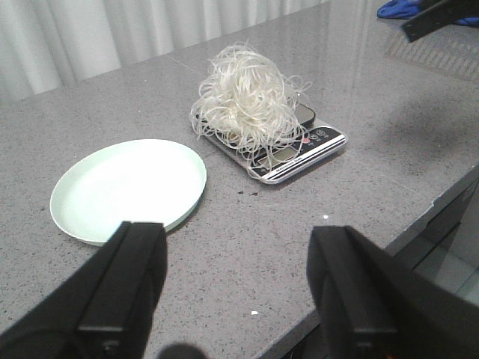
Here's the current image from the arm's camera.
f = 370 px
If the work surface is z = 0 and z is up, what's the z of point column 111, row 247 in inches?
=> 9.1 inches.
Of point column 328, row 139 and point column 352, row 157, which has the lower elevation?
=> Point column 352, row 157.
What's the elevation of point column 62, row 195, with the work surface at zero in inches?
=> 0.6 inches.
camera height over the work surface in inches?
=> 12.0 inches.
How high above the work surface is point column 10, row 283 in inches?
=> 0.0 inches.
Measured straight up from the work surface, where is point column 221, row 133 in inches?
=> 1.4 inches.
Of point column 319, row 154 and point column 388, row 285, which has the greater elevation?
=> Point column 388, row 285.
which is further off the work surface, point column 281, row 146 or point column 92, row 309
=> Point column 92, row 309.
